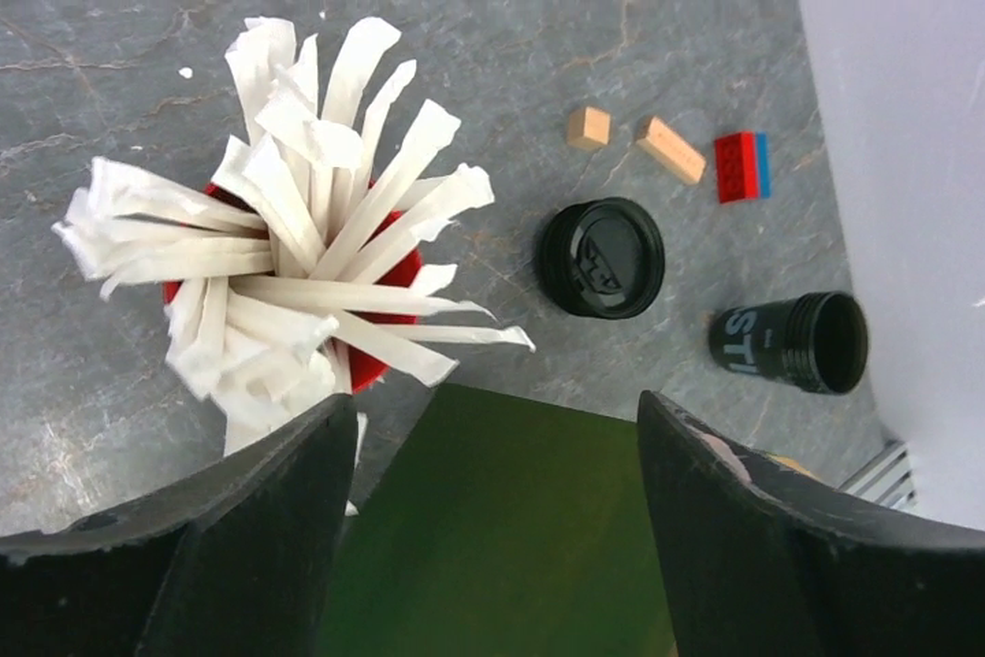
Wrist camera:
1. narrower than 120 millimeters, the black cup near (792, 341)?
yep
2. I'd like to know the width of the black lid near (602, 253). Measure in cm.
I'd put it at 10.1 centimeters.
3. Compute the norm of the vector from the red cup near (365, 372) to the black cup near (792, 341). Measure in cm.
I'd say 38.1 centimeters.
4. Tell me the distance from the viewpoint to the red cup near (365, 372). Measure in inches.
I'd estimate 10.4 inches.
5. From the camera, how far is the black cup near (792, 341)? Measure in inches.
Somewhere near 19.4 inches.
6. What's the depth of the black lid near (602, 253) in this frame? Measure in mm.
Around 455 millimeters.
